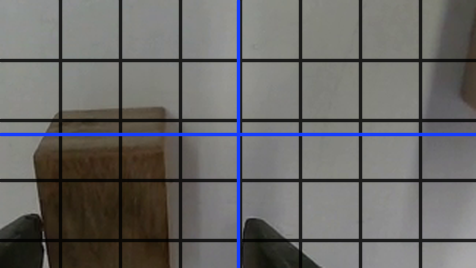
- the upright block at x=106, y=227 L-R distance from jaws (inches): 0.3 left
